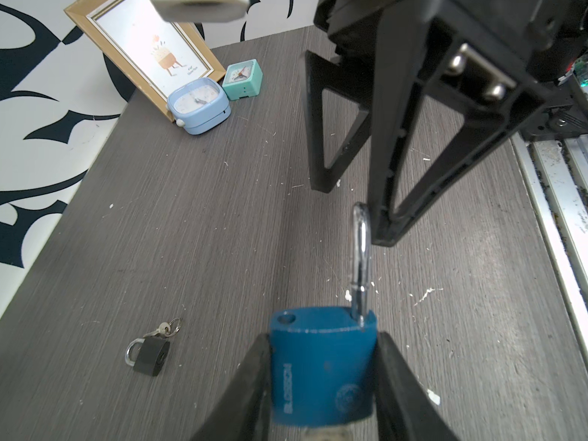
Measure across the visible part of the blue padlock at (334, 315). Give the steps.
Actual span ~ 3.7 cm
Edges: (271, 318), (375, 314)
Span in the image = sqrt((375 - 271)**2 + (318 - 314)**2) = 104 px
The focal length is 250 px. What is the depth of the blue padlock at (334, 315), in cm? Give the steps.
Depth = focal length * actual span / span in the image = 250 * 3.7 / 104 = 8.9 cm
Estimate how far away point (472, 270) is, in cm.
25.1
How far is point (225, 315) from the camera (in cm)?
29.0
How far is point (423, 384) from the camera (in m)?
0.220
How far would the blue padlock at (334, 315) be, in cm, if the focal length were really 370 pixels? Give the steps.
Depth = focal length * actual span / span in the image = 370 * 3.7 / 104 = 13.2 cm
